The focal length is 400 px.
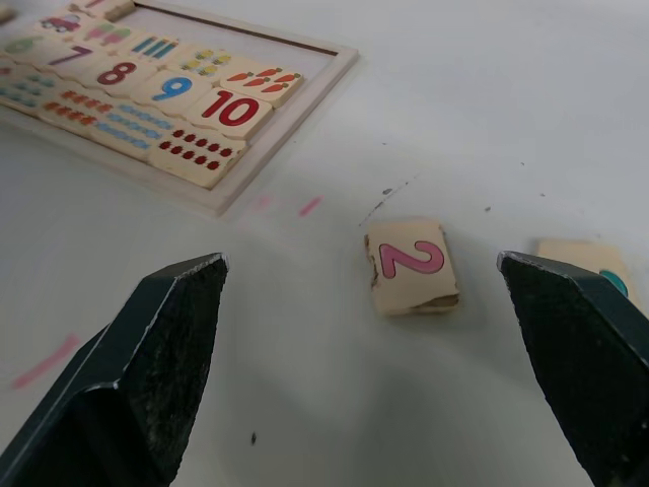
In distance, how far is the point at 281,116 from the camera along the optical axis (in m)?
0.184

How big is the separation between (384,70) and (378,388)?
161mm

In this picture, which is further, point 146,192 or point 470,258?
point 146,192

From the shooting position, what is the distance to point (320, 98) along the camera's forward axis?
7.59 inches

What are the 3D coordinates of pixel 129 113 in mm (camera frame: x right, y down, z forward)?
(-92, -60, 185)

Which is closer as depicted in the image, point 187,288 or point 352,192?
point 187,288

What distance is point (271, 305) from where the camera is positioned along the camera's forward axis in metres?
0.129

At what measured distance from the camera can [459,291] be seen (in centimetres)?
12.9

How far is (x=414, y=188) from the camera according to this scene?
0.157 meters

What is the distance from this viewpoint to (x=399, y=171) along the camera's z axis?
0.533 feet

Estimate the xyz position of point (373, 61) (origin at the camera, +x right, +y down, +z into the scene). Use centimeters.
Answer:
(2.7, -9.5, 21.1)

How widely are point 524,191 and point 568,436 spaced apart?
0.102 metres

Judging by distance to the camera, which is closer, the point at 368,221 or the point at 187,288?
the point at 187,288

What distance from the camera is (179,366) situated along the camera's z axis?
7.2cm

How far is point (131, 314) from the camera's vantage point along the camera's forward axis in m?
0.066

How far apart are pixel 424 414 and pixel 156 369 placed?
0.075 m

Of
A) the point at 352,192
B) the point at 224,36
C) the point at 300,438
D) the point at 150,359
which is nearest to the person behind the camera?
the point at 150,359

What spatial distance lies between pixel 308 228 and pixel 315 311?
34mm

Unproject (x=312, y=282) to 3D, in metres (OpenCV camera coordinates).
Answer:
(-0.004, 0.014, 0.133)

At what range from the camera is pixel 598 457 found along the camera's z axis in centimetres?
6.7

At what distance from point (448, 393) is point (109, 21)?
11.02 inches

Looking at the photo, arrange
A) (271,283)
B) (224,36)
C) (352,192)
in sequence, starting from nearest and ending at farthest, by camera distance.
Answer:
(271,283)
(352,192)
(224,36)

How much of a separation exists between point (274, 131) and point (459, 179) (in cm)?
8.3
